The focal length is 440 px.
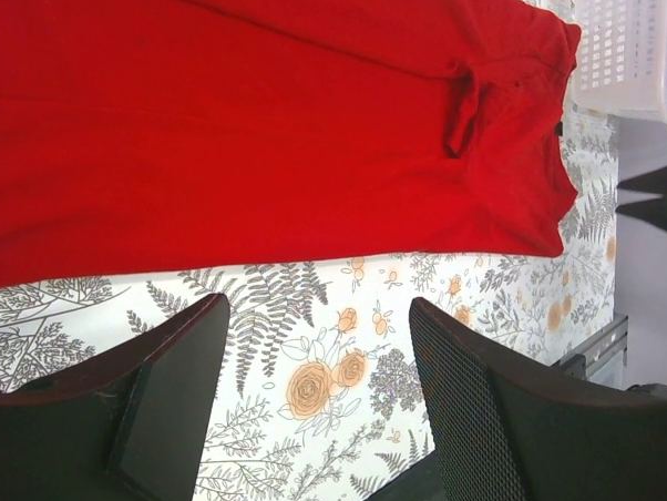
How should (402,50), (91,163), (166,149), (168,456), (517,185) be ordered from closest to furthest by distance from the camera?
(168,456) → (91,163) → (166,149) → (402,50) → (517,185)

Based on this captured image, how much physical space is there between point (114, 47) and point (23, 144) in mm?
64

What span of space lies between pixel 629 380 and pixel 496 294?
508 mm

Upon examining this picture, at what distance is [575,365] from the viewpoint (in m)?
0.621

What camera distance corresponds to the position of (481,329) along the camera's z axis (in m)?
0.453

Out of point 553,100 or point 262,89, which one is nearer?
point 262,89

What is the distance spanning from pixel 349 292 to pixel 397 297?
0.055 meters

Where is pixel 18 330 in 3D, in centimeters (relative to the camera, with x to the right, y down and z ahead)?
(-14.2, 3.6, 18.9)

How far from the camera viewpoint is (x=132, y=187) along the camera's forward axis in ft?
0.694

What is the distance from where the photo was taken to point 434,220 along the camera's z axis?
0.374 meters

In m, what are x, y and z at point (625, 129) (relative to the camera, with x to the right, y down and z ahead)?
(0.466, -0.194, 0.702)

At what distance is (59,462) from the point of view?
5.6 cm

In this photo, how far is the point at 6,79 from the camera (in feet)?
0.581

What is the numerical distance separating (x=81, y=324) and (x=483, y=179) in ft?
1.155

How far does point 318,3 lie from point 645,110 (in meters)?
0.411

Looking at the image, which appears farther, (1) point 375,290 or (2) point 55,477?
(1) point 375,290

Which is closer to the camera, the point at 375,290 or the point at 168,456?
the point at 168,456

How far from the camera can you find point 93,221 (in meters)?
0.199

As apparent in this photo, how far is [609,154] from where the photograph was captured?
0.667m

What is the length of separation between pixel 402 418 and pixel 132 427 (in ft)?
1.107

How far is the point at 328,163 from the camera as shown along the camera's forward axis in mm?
295

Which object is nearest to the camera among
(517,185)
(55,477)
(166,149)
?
(55,477)

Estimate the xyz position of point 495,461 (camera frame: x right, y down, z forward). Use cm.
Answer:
(2.8, 3.7, 7.6)
